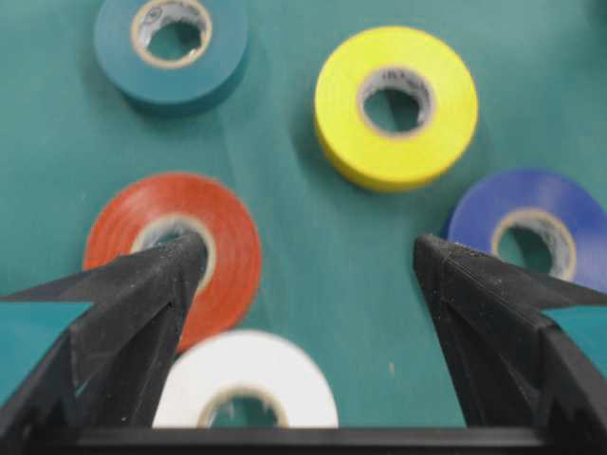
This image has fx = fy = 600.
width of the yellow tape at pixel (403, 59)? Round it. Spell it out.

Seven centimetres.

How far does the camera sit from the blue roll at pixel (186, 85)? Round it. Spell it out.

Twenty-seven centimetres.

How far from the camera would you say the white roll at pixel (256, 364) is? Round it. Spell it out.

Twenty-four centimetres.

